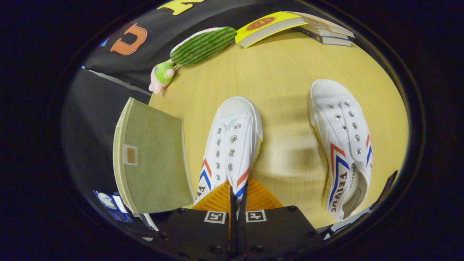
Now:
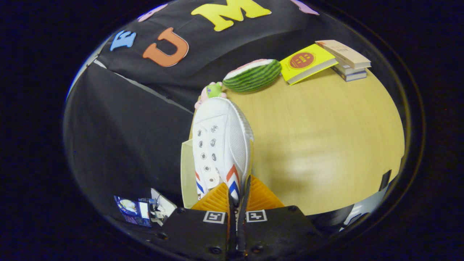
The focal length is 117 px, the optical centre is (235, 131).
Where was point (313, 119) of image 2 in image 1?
[269, 79]
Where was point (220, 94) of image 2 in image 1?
[168, 70]
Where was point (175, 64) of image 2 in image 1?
[135, 51]
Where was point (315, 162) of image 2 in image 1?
[272, 150]
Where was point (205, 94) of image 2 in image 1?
[153, 73]
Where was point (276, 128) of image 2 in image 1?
[215, 99]
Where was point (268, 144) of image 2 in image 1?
[203, 121]
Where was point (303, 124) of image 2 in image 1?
[252, 88]
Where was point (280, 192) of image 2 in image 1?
hidden
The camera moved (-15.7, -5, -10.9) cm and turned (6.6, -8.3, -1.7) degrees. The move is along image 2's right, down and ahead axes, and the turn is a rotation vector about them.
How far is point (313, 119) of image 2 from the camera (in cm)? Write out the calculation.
Match in image 1: (269, 79)
Lens distortion: too large to triangulate
Depth ≈ 33.0 cm
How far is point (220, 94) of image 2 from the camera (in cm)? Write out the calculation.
Match in image 1: (168, 70)
Lens distortion: too large to triangulate
Depth ≈ 57.6 cm
